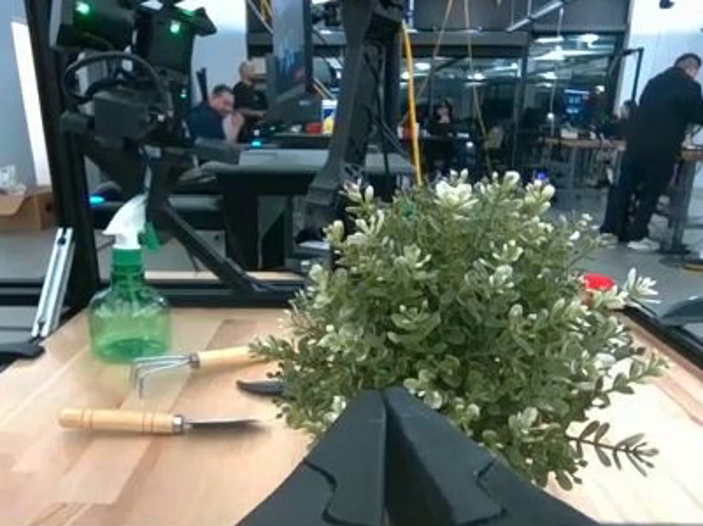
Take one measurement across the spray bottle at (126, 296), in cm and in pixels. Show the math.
Physical size ≈ 15.1 cm
Endpoints: (118, 211), (133, 358)
Size in the image = √((133 − 118)² + (358 − 211)²) = 148 px
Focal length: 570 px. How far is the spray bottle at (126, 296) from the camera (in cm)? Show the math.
Depth = focal length × physical size ÷ size in the image = 570 × 15.1 ÷ 148 = 58.2 cm
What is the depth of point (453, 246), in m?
0.248
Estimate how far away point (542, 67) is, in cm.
502.4
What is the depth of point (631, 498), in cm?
38.6
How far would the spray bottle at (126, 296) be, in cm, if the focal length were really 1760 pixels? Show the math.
Depth = focal length × physical size ÷ size in the image = 1760 × 15.1 ÷ 148 = 179.6 cm
